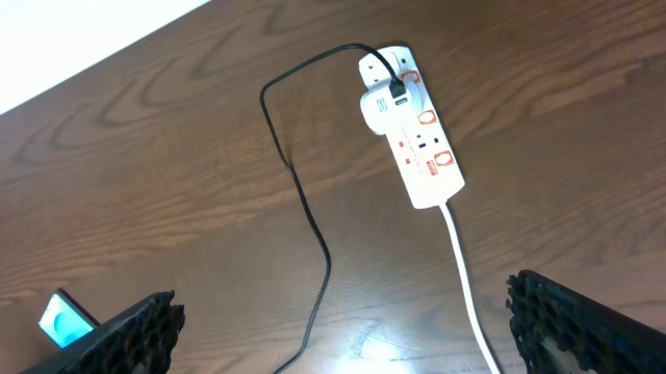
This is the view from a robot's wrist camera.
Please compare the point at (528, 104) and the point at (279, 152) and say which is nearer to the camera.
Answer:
the point at (528, 104)
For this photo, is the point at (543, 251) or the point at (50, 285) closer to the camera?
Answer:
the point at (543, 251)
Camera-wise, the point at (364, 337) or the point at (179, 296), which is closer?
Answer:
the point at (364, 337)
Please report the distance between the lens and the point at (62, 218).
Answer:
around 0.572 m
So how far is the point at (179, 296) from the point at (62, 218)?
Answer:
around 0.266 m
